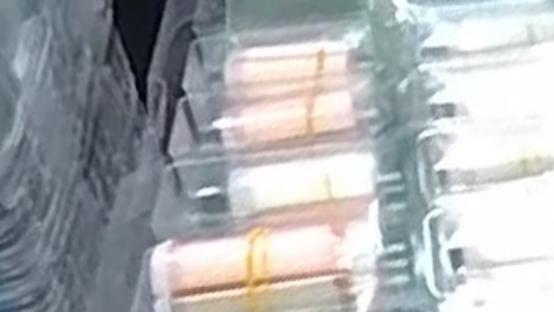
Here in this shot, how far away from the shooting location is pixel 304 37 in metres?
0.617

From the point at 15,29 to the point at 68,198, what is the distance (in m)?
0.088

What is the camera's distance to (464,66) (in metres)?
0.575

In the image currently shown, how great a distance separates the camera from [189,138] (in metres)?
0.557

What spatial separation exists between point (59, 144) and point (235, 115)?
0.330ft

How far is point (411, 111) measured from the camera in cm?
55.1

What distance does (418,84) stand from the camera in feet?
1.840

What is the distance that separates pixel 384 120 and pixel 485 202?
74mm

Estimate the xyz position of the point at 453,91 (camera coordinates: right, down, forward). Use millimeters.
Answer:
(77, -28, 561)

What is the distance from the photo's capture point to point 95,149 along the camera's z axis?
2.276 ft

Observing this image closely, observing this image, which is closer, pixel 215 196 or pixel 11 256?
pixel 215 196

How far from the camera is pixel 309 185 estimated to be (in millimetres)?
520

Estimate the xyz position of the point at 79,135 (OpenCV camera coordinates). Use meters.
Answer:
(-0.101, -0.011, 0.667)

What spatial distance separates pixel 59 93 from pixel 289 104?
12.5cm

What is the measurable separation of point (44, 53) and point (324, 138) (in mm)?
152

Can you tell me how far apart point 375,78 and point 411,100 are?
3.3 cm

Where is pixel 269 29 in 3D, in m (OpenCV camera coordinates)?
(-0.003, -0.060, 0.621)

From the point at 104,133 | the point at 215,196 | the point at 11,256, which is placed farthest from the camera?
the point at 104,133

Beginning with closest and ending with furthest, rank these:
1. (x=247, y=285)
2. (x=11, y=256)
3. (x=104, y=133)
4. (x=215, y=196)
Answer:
(x=247, y=285), (x=215, y=196), (x=11, y=256), (x=104, y=133)

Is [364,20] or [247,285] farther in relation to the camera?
[364,20]

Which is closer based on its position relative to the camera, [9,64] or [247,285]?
[247,285]

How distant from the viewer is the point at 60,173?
629mm

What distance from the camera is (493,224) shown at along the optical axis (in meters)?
0.498
